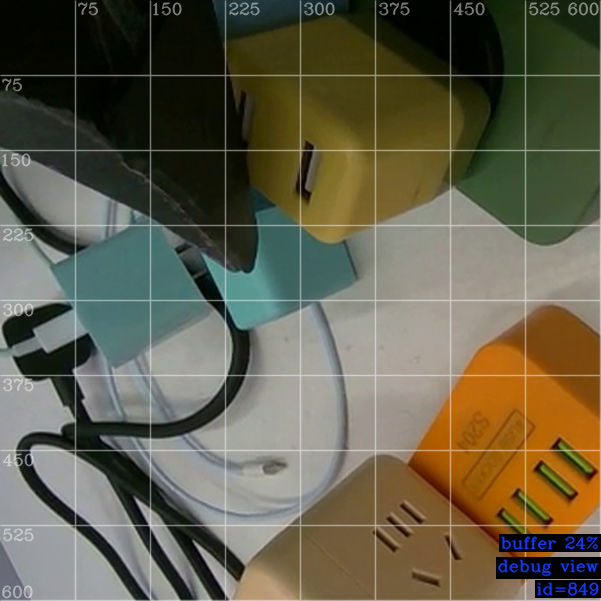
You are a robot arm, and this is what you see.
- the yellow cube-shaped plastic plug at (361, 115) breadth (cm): 5
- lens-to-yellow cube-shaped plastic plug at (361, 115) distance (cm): 12
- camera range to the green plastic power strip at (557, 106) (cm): 14
